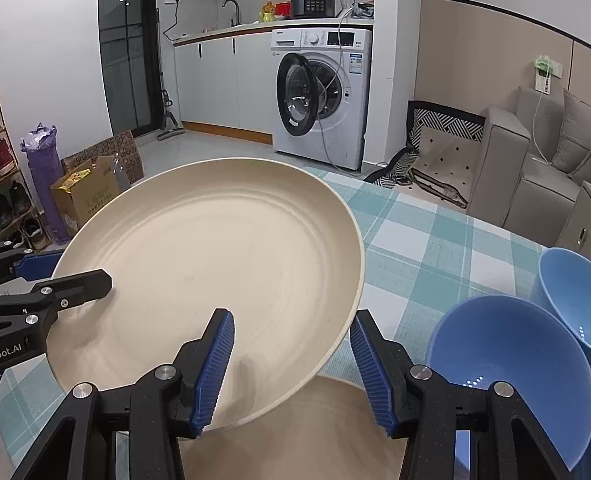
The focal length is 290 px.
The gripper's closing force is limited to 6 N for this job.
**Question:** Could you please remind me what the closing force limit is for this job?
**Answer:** The closing force is limited to 6 N.

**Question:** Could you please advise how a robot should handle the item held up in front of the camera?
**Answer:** Keep a firm but gentle grip on its rim and move it slowly so it doesn't slip or knock into anything.

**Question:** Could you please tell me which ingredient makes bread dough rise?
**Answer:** Usually yeast

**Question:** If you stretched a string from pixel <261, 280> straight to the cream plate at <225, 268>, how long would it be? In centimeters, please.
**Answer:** 2.6 cm

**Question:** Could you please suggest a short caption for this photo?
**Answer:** Robot grippers handling tableware at home

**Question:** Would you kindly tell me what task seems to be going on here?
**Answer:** The robot seems to be moving or stacking dishes on a table.

